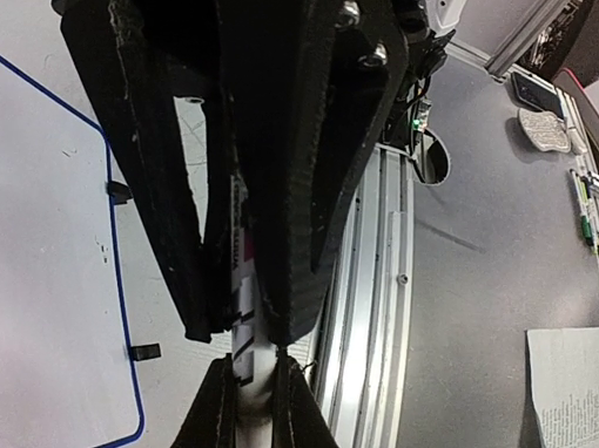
[request] Along the hand's own axes, what displacement gets it to the whiteboard near (13, 366) in cm?
[reply] 14.6 cm left / 10.0 cm down / 5.6 cm forward
